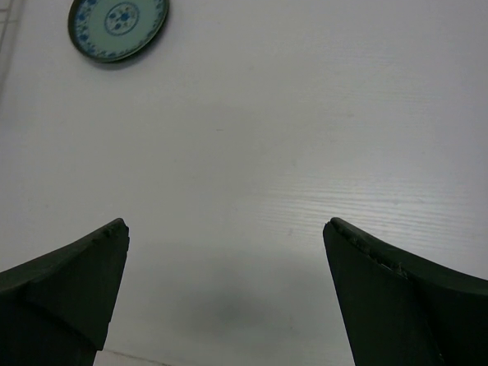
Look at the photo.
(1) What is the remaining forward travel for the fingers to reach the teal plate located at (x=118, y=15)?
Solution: About 386 millimetres
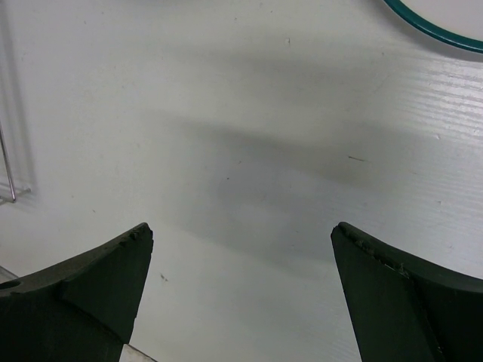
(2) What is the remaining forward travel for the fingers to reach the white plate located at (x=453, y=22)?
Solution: About 70 millimetres
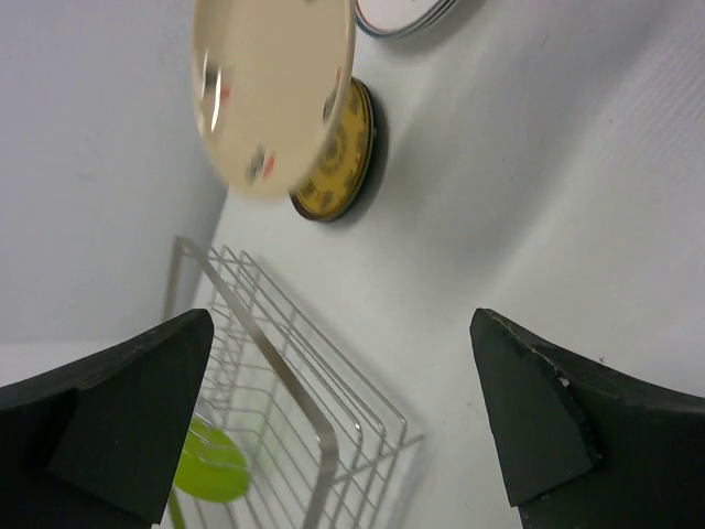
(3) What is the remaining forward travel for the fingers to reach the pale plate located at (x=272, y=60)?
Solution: About 163 millimetres
